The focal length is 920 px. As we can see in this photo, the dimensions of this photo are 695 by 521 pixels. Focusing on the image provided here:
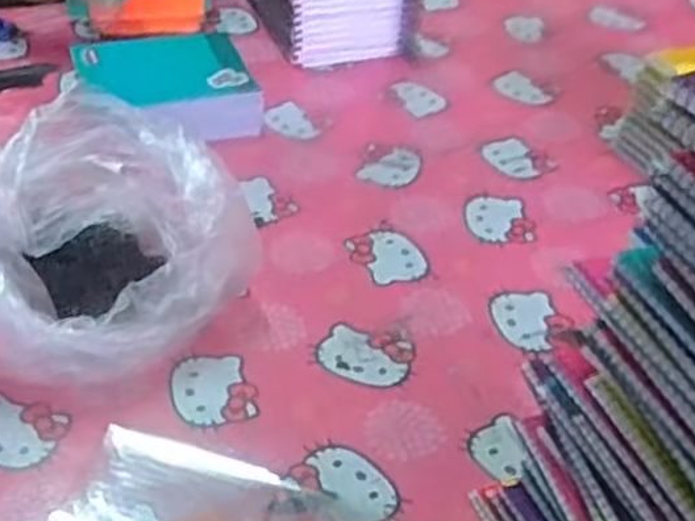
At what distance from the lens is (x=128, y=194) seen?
88.0 centimetres

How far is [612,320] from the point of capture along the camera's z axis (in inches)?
20.20

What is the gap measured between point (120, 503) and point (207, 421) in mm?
113

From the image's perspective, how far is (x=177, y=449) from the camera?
735mm

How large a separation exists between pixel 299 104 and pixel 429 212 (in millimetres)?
261

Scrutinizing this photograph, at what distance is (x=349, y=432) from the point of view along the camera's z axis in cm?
79.3

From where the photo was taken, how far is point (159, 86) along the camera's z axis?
1.079 metres

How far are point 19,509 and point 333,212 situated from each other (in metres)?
0.485

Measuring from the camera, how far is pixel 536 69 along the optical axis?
4.408 feet

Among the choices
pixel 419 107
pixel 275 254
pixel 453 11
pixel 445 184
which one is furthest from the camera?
pixel 453 11

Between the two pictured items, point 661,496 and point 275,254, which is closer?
point 661,496

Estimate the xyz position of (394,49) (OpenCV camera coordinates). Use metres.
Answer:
(0.059, -0.284, 1.276)

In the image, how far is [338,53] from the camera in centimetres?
124.2

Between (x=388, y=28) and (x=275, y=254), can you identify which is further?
(x=388, y=28)

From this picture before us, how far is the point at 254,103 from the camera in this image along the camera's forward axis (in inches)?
42.29

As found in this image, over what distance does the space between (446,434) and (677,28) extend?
2.934ft

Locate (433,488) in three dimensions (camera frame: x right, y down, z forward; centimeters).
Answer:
(6.7, 18.4, 75.7)

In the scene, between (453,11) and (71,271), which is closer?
(71,271)

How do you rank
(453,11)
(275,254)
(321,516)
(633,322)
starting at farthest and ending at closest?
(453,11), (275,254), (321,516), (633,322)

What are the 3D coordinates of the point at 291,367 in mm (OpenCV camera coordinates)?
(-52, 97, 836)

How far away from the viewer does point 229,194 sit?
815 mm

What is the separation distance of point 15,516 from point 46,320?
6.17 inches

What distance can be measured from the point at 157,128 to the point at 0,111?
30.3 centimetres
